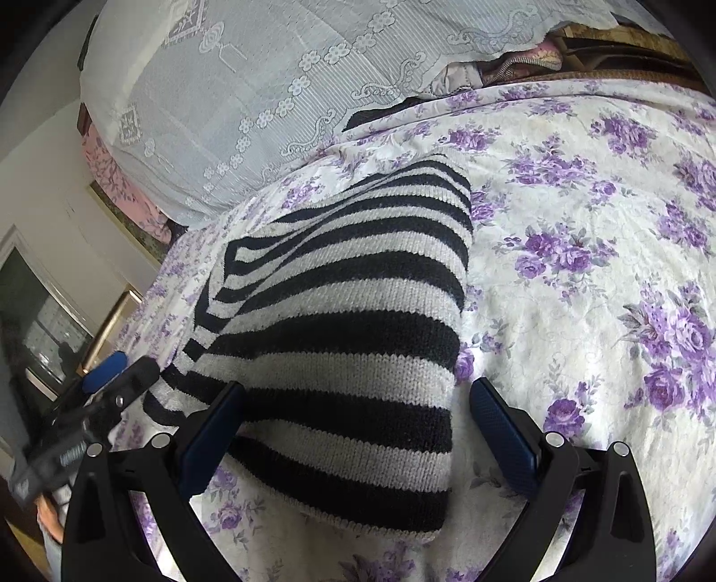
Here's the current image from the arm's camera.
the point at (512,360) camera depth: 92mm
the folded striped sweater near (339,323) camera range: 96mm
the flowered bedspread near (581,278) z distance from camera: 93mm
